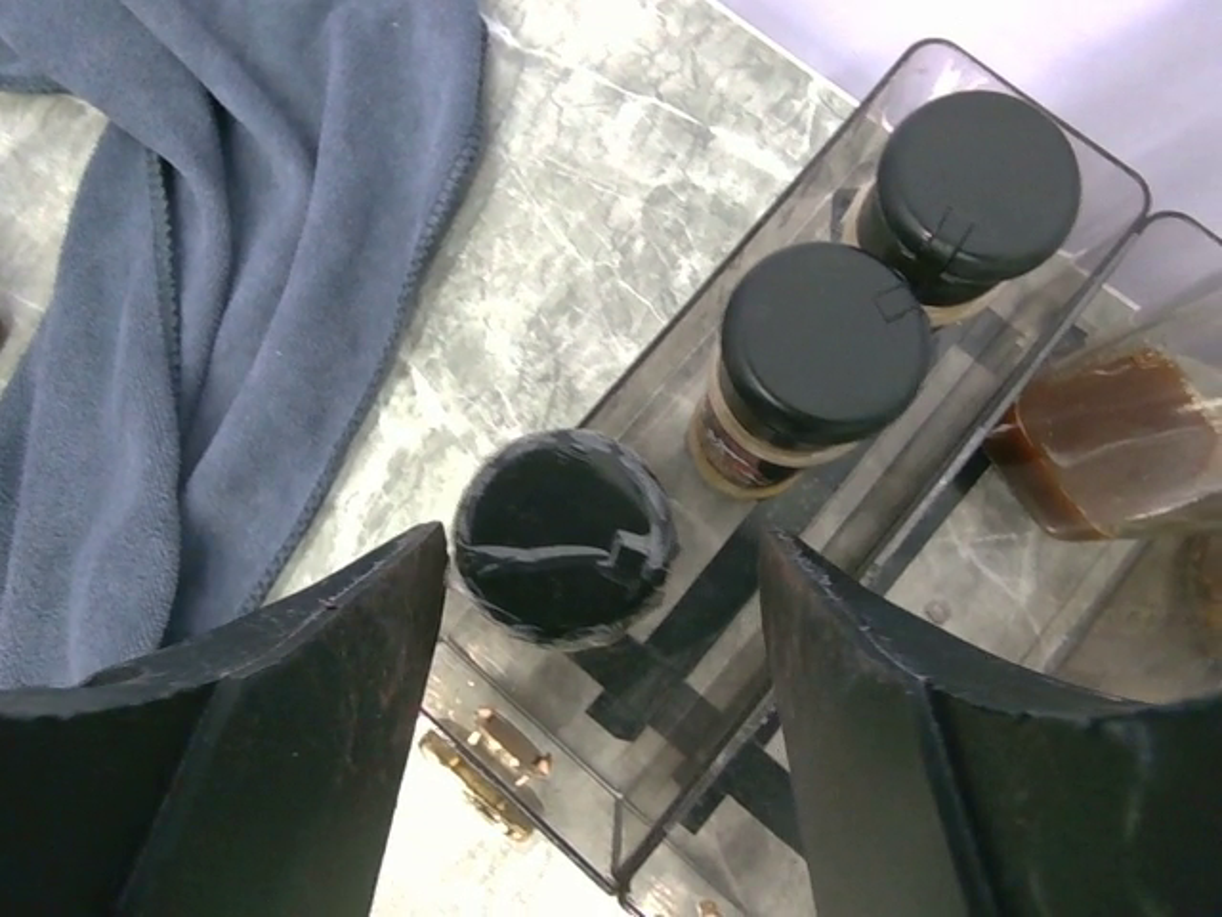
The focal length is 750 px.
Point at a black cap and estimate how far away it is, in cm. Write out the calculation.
Position in the image: (825, 333)
Edge pixels: (722, 344), (930, 344)
Size in the image = 930 - 722 = 208 px
True size: about 3.9 cm
Distance = focal length * true size / size in the image = 750 * 3.9 / 208 = 14.1 cm
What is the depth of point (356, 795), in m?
0.105
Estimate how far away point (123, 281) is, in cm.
24.4
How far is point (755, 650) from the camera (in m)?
0.238
